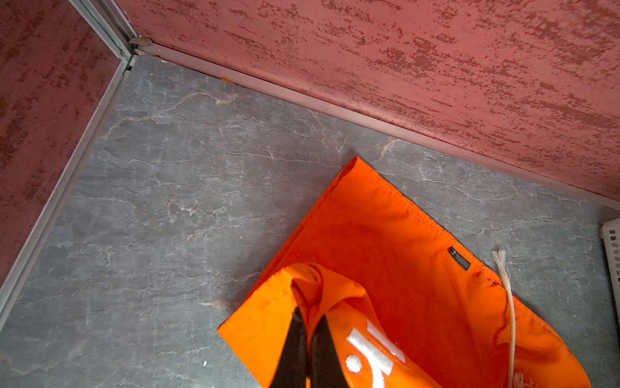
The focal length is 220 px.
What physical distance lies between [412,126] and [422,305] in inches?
10.87

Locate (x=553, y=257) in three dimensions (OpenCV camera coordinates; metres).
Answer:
(0.418, 0.103, 0.370)

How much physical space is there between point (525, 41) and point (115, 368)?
1.851ft

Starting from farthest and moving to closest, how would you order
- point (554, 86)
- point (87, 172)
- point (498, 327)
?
point (498, 327) → point (87, 172) → point (554, 86)

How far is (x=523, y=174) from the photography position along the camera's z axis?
396 mm

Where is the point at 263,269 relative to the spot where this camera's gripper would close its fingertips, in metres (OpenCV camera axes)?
(-0.061, 0.049, 0.211)

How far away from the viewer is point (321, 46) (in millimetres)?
293

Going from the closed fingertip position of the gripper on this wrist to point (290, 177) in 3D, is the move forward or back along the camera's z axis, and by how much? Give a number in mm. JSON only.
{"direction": "forward", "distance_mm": 243}

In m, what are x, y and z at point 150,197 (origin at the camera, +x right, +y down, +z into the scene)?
(-0.219, 0.007, 0.304)

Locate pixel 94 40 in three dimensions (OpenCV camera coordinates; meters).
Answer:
(-0.327, -0.218, 0.333)

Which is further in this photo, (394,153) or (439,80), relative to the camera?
(394,153)

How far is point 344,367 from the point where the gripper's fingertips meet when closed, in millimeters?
33

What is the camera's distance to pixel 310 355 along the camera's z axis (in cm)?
7.1

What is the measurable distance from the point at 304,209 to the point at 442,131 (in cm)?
27.7

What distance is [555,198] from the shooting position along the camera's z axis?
1.296 ft

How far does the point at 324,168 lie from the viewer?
1.140ft

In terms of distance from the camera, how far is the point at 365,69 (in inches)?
12.02

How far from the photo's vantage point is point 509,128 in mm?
331

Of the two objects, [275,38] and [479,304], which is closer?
[275,38]

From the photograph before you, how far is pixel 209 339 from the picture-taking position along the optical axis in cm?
27.9

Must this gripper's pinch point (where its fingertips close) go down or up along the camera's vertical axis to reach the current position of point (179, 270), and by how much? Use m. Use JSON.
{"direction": "down", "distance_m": 0.047}

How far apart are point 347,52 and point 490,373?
46.2 centimetres

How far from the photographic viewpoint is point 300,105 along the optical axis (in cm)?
36.7

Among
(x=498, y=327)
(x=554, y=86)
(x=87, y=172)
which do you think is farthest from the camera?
(x=498, y=327)

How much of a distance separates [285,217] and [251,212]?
50 millimetres

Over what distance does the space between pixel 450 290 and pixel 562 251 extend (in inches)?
9.08

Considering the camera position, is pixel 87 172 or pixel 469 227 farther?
pixel 469 227
